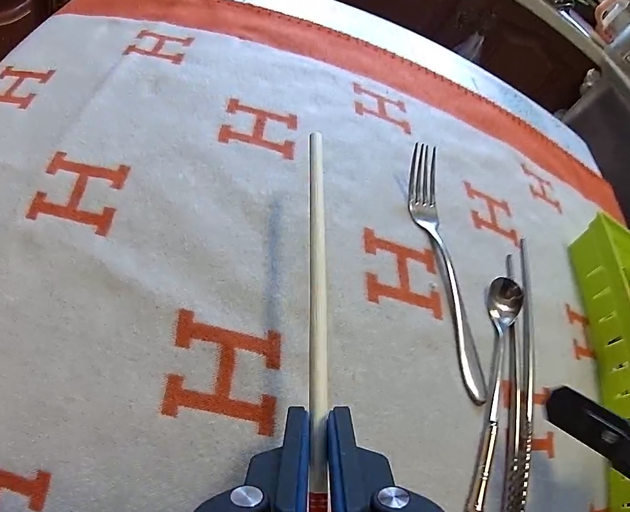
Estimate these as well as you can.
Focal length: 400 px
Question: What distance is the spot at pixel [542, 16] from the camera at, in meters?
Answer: Roughly 0.725m.

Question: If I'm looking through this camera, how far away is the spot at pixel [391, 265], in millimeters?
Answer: Close to 212mm.

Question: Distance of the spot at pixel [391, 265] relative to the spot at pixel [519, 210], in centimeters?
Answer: About 15.8cm.

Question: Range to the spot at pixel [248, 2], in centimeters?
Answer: I'd estimate 34.1cm.

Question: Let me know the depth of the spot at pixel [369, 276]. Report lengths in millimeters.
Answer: I'd estimate 203mm.

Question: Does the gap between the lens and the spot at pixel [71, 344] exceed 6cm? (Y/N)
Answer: Y.

